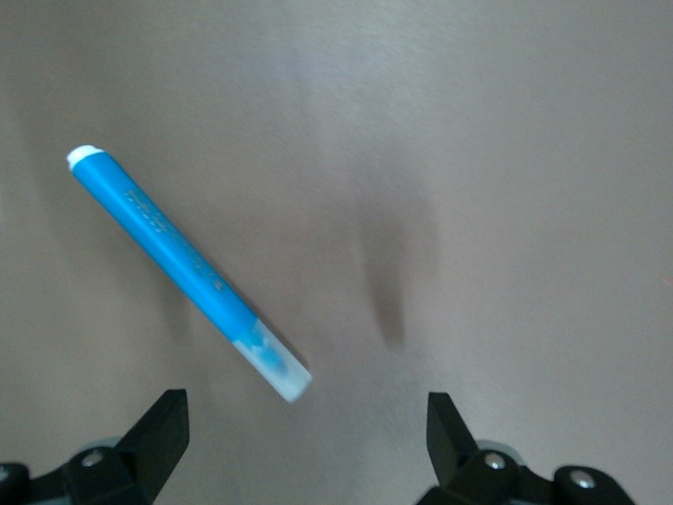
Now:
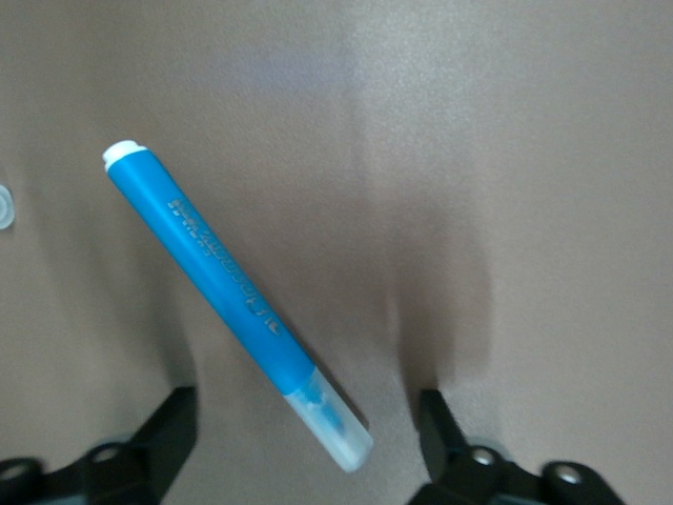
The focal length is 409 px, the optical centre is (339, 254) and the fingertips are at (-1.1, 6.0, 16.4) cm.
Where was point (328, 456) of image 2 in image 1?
[274, 390]
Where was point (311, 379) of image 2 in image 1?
[254, 327]
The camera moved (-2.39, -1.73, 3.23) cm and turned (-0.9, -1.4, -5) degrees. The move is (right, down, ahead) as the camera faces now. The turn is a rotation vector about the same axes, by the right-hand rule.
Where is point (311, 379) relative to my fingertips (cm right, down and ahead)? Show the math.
In image 1: (254, 327)
Lens distortion: small
Without the rotation = (254, 327) rotated by (0.9, 1.4, 5) degrees = (259, 313)
Shift in y = 313 - 379 = -66 px
Pixels from centre = 313 - 254 = 59 px
Depth = (focal length * move down - pixels from centre * move ahead) / shift = (409 * (-1.73) - 59 * 3.23) / (-66) = (-707.57 - 190.57) / (-66) = -898.14 / (-66) = 13.6 cm
Right of the camera = (x - centre x) * depth / focal length = (311 - 339) * 13.6 / 409 = -0.9 cm
Down from the camera = (y - centre y) * depth / focal length = (379 - 254) * 13.6 / 409 = 4.2 cm
From the fingertips = (right, down, depth) - fingertips = (-0.9, 4.2, 13.6) - (-1.1, 6.0, 16.4) = (0.2, -1.8, -2.8) cm
Between the fingers? no
